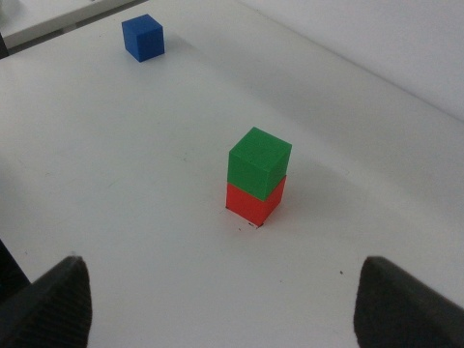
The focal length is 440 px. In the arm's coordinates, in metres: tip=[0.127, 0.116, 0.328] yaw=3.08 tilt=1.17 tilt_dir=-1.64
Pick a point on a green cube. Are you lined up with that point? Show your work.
Green cube: at (259, 156)
Spot straight below the gripper: below the image
Gap right in the image: about 0.062 m
Gap up in the image: about 0.285 m
Image right, in the arm's axes = (cos(yaw), sin(yaw)) = (cos(3.08), sin(3.08)) = (-0.998, 0.062)
Image up, in the arm's axes = (-sin(yaw), cos(yaw)) = (-0.062, -0.998)
Move = gap right * image right + gap up * image up = 0.062 * (-0.998, 0.062) + 0.285 * (-0.062, -0.998) = (-0.080, -0.281) m
Goal = tip + move = (0.127, 0.116) + (-0.080, -0.281) = (0.047, -0.165) m
Length of the move = sqrt((-0.080)^2 + (-0.281)^2) = 0.292 m
Lined up (within 0.02 m)? 0.292 >= 0.02, so no
